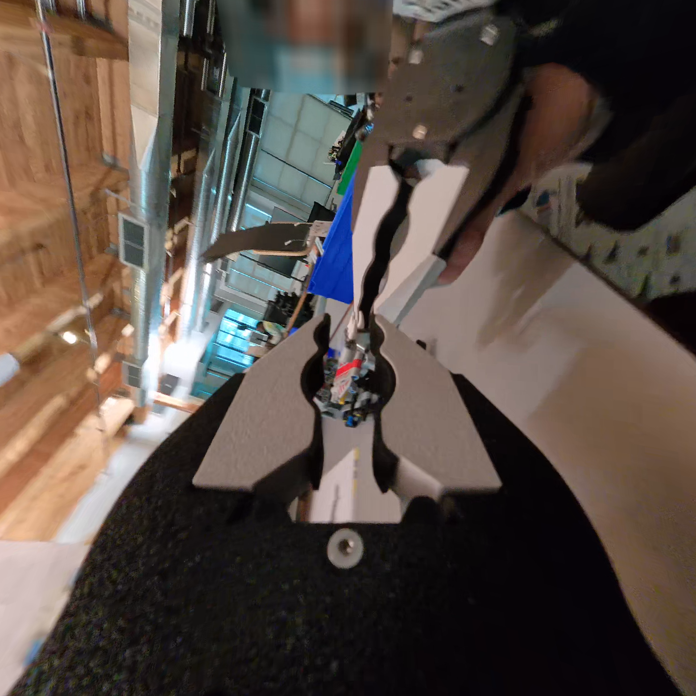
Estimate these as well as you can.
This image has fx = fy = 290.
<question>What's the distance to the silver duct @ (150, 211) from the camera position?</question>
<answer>341.8 cm</answer>
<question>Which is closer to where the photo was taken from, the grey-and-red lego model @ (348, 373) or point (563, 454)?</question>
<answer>point (563, 454)</answer>
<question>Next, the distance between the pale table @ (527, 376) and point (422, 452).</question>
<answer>13.2 cm</answer>
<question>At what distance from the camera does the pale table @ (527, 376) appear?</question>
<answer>17.0 cm</answer>
